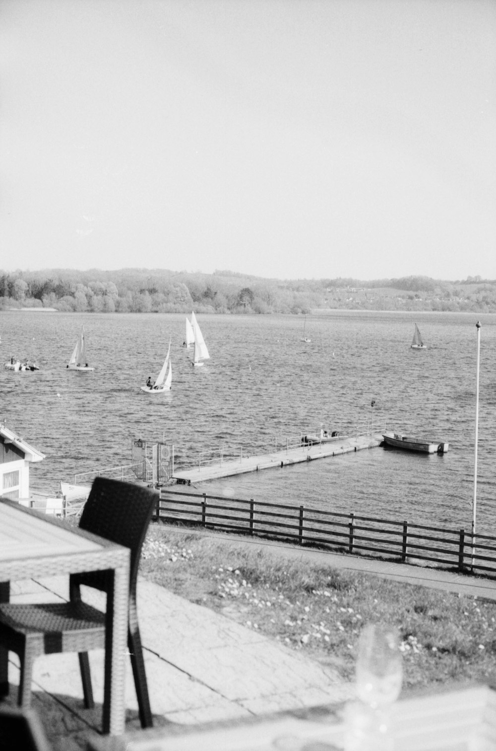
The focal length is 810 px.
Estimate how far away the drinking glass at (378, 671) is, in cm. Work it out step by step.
Opposite edges: (379, 624), (376, 707)
Actual span ≈ 12.6 cm
Apparent span = √((379 − 376)² + (707 − 624)²) = 83 px
Distance from the camera = focal length × actual span ÷ apparent span = 810 × 12.6 ÷ 83 = 123.0 cm
